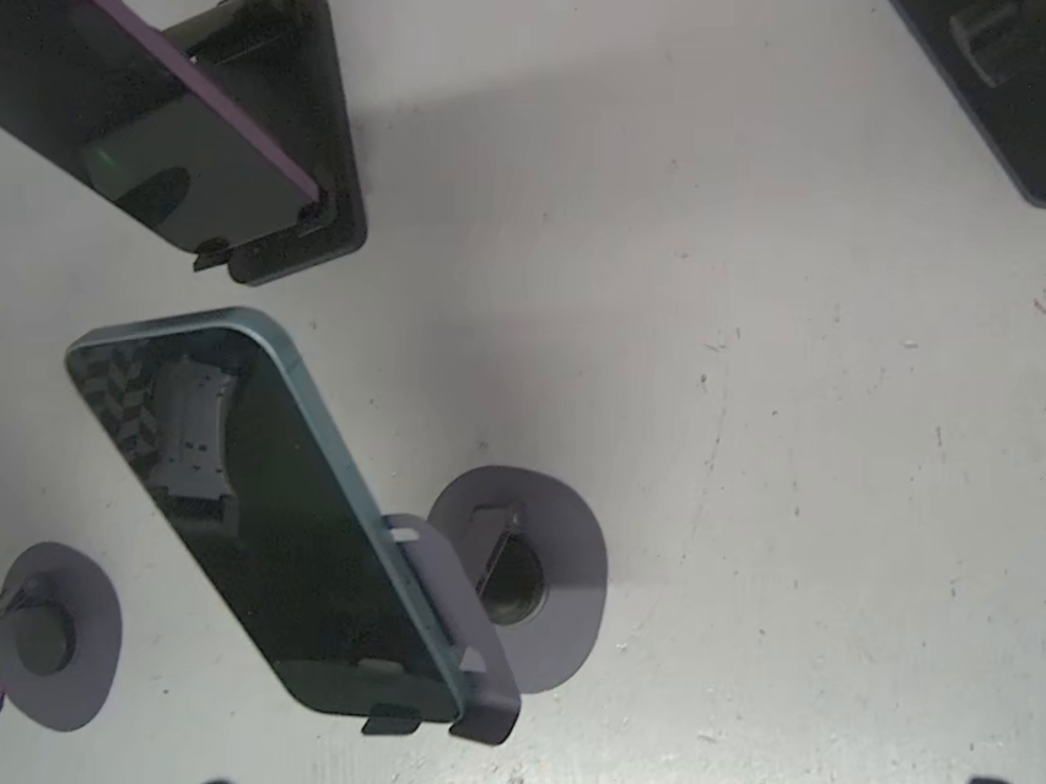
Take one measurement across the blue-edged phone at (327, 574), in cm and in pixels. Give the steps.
Real span ~ 14.2 cm
Opposite edges: (154, 322), (429, 721)
Apparent span = sqrt((429 - 154)**2 + (721 - 322)**2) = 485 px
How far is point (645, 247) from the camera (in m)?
0.320
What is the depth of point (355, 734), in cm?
35.2
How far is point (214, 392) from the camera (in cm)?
20.6
